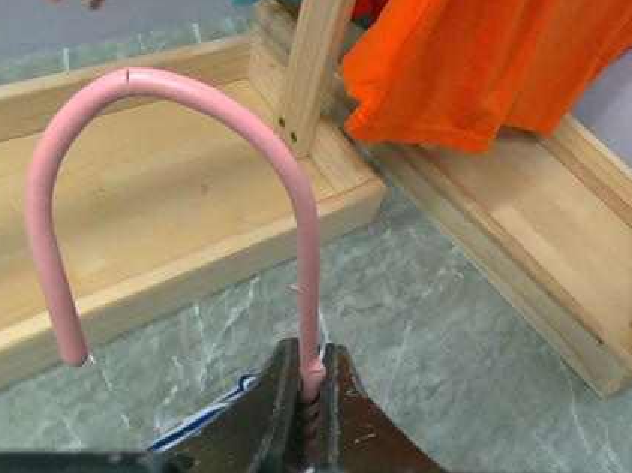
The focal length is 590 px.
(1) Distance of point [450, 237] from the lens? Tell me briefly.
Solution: Point [450, 237] sits about 23.8 in away.
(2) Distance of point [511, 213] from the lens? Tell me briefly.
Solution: The camera is 25.4 in from point [511, 213].
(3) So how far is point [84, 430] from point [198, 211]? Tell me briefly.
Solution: My estimate is 8.5 in.
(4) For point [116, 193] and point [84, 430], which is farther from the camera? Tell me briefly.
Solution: It's point [116, 193].
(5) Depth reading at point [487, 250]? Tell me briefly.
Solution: It's about 22.5 in away.
